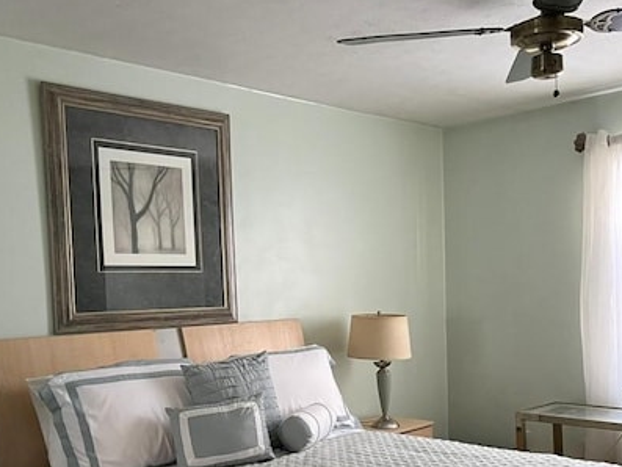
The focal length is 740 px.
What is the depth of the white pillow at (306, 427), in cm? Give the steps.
Edges: (280, 443), (331, 411)
Physical size ≈ 25.4 cm
Size in the image = √((331 − 280)² + (443 − 411)²) = 60 px
Distance = focal length × physical size / size in the image = 740 × 25.4 / 60 = 313.3 cm
